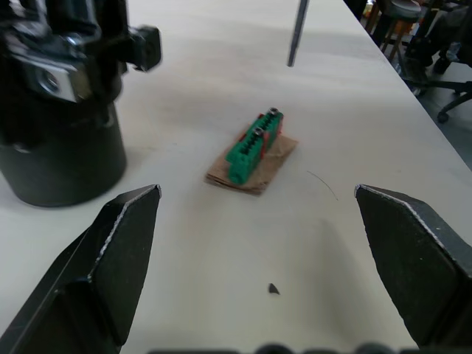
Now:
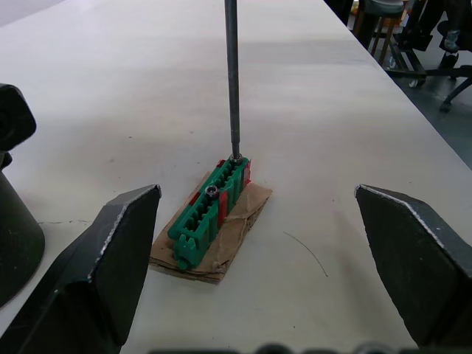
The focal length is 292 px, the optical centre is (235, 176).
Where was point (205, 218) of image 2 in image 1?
[254, 148]
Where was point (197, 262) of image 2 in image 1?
[245, 179]
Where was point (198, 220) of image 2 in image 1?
[248, 148]
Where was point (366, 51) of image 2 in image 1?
[379, 49]
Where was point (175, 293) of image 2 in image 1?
[228, 199]
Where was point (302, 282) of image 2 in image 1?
[320, 201]
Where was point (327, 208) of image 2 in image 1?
[340, 158]
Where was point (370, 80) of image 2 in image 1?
[380, 72]
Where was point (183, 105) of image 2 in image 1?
[221, 74]
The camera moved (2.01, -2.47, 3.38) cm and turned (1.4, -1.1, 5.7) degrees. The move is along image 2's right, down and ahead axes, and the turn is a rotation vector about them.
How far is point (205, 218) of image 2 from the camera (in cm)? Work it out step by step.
In image 1: (254, 148)
Lens distortion: small
Without the rotation = (254, 148) rotated by (-1.4, 1.1, -5.7) degrees = (257, 153)
Shift in y = 153 − 218 = -65 px
Pixels from centre = 153 − 176 = -23 px
Depth = (focal length × move down − pixels from centre × move ahead) ÷ shift = (292 × (-2.47) − (-23) × 3.38) ÷ (-65) = (-721.24 − (-77.74)) ÷ (-65) = -643.5 ÷ (-65) = 9.9 cm
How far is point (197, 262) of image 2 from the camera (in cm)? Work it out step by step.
In image 1: (245, 179)
Lens distortion: small
Without the rotation = (245, 179) rotated by (-1.4, 1.1, -5.7) degrees = (251, 185)
Shift in y = 185 − 262 = -77 px
Pixels from centre = 185 − 176 = 9 px
Depth = (focal length × move down − pixels from centre × move ahead) ÷ shift = (292 × (-2.47) − 9 × 3.38) ÷ (-77) = (-721.24 − 30.42) ÷ (-77) = -751.66 ÷ (-77) = 9.8 cm
